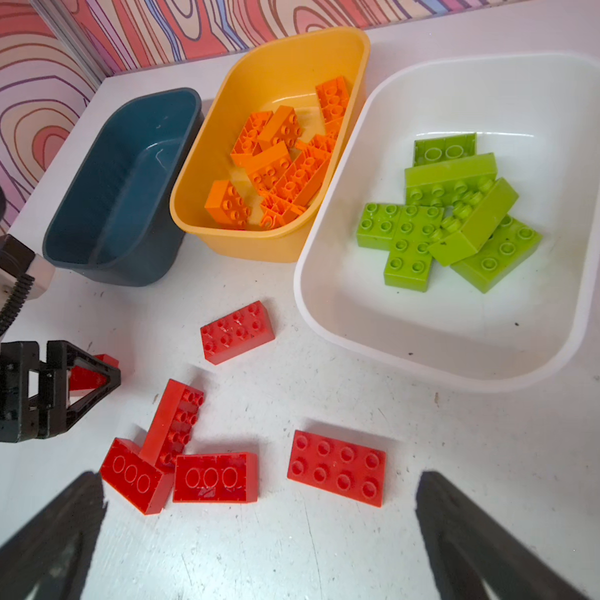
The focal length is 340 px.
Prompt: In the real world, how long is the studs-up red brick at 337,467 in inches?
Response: It's about 2.5in long.

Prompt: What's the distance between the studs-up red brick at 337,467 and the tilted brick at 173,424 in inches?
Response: My estimate is 5.3in.

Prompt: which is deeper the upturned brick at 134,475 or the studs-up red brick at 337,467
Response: I think the upturned brick.

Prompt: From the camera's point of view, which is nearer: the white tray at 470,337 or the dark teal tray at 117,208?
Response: The white tray is in front.

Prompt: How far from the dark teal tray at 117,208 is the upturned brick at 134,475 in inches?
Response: I get 13.2in.

